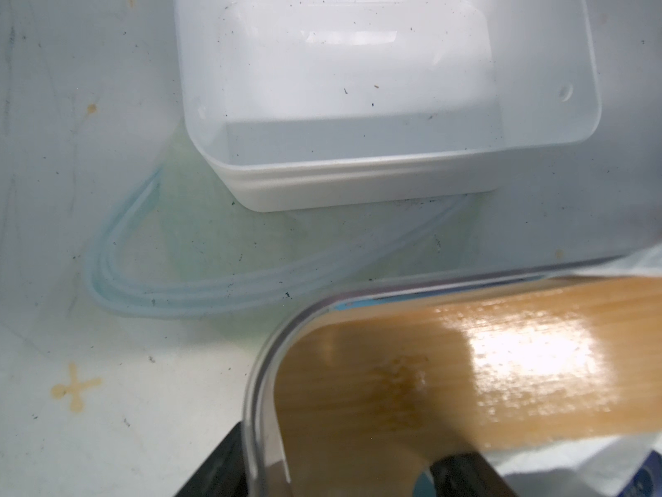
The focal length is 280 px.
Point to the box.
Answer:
[256,387]

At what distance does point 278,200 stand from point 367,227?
0.184 feet

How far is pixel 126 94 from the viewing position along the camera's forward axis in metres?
0.171

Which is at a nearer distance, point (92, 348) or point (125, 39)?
point (92, 348)

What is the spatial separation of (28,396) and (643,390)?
256 mm

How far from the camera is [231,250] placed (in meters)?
0.164

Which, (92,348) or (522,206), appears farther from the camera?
(522,206)

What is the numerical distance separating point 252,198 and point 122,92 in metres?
0.102

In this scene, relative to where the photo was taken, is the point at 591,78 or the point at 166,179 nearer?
the point at 591,78

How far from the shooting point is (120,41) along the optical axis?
0.175m

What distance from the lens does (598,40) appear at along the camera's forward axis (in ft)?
0.665

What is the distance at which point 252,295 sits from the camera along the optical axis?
6.38 inches

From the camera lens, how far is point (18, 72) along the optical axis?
0.168 m

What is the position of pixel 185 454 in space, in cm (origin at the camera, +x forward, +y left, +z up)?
(15.0, 7.9, -10.6)

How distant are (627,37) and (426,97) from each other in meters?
0.167

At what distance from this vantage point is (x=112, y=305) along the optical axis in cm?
15.7

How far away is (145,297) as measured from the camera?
0.158 meters

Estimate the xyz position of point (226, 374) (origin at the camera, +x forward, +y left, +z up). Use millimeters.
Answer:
(156, 58, -67)
